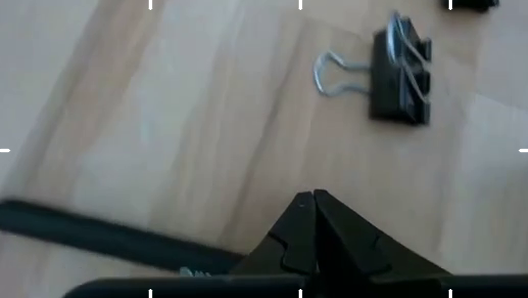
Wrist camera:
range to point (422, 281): 4.0 cm
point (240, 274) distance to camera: 6.0 cm
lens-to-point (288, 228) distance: 7.7 cm
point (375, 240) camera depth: 7.1 cm
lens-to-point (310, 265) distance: 6.2 cm
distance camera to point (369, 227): 7.6 cm
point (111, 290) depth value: 3.6 cm
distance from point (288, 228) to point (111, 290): 4.7 cm
